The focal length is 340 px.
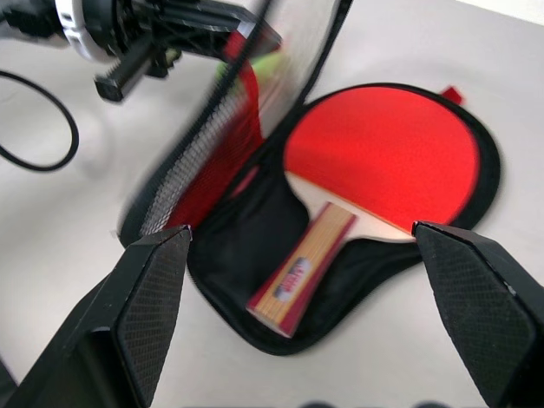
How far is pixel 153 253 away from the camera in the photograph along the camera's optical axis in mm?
77

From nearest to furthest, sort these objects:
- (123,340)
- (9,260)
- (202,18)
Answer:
(123,340)
(202,18)
(9,260)

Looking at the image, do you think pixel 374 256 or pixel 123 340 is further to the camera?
pixel 374 256

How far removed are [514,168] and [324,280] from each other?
0.201m

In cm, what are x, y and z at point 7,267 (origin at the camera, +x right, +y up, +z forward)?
(-20.2, -4.9, 25.5)

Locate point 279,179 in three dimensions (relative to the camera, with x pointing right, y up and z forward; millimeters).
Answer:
(6, 20, 282)

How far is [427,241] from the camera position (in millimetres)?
99

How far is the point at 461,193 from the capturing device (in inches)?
10.35

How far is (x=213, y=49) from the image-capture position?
0.669 ft

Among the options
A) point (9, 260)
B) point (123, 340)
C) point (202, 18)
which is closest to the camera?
point (123, 340)

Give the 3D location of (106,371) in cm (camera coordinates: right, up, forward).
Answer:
(-3.0, -3.0, 6.0)

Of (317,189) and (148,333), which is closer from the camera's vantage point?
(148,333)

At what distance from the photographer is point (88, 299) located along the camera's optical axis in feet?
0.212

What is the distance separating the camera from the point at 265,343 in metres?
0.217

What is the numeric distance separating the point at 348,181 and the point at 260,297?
0.384 ft

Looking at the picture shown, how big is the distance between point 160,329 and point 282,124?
0.256 metres

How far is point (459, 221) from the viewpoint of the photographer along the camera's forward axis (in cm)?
25.3

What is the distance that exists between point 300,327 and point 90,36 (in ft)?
0.716

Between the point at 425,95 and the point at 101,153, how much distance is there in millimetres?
304

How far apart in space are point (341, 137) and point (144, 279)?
0.845 ft

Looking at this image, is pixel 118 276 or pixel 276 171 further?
pixel 276 171

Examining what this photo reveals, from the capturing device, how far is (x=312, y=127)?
12.06 inches

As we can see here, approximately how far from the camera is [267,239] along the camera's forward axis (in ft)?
0.827
